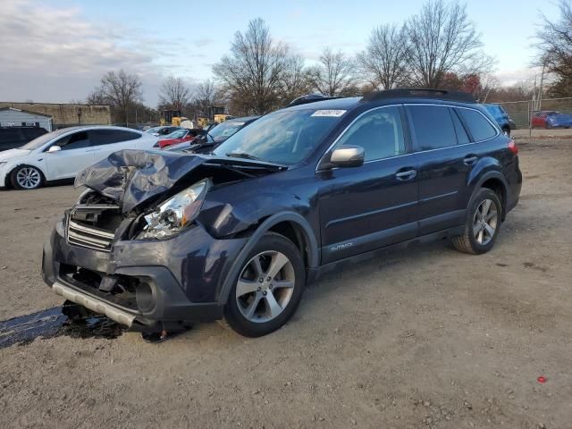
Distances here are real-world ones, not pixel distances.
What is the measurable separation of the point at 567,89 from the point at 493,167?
29.1 meters

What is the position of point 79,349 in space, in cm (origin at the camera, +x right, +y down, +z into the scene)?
(-147, 95, 326)

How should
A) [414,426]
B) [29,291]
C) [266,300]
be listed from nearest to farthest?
[414,426] → [266,300] → [29,291]

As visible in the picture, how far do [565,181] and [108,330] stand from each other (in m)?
10.1

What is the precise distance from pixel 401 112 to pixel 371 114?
1.46 feet

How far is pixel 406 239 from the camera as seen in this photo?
14.6 ft

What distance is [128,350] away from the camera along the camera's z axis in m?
3.24

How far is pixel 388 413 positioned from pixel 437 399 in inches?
12.7

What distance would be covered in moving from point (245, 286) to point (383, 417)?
1.22m

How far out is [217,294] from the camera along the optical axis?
117 inches

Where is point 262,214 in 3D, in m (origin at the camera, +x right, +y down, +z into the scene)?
(-0.16, 0.00, 3.20)

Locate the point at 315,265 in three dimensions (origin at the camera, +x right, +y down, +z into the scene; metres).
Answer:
(0.24, 0.41, 3.68)

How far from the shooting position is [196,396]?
8.89ft

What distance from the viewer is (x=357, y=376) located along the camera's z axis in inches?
114

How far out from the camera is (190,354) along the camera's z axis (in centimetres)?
318

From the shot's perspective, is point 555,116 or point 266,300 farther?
point 555,116

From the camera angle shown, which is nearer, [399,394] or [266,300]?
[399,394]

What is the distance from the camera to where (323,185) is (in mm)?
3666

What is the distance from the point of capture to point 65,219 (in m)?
3.57

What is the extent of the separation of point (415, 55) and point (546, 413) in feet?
140

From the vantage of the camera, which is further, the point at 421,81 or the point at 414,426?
the point at 421,81

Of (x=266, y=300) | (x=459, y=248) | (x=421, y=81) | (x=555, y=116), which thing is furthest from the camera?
(x=421, y=81)

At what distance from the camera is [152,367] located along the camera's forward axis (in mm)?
3018
